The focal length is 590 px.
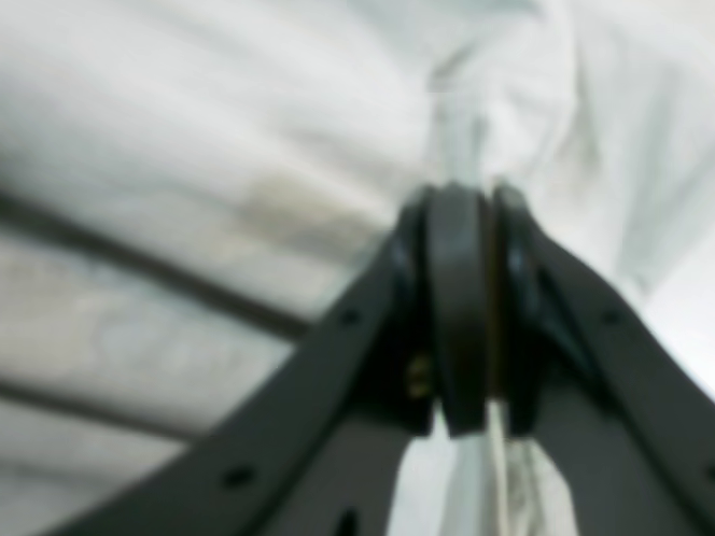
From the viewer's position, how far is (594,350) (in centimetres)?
7.1

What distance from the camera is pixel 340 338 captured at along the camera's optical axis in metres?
0.084

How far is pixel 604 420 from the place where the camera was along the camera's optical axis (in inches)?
2.62

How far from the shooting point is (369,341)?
8.2 cm

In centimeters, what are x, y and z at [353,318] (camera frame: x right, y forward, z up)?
(0.0, 8.8, -0.7)

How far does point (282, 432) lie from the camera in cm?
6.8

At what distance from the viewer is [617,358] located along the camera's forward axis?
7.0cm

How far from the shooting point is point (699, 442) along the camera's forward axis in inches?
2.18

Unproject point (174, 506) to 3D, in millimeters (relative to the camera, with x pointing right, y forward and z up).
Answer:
(-16, 59, -22)

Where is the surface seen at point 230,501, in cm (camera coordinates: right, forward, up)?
(-1.1, 5.9, -2.2)

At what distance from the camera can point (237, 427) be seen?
7.0 cm

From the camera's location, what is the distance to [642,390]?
0.064 m
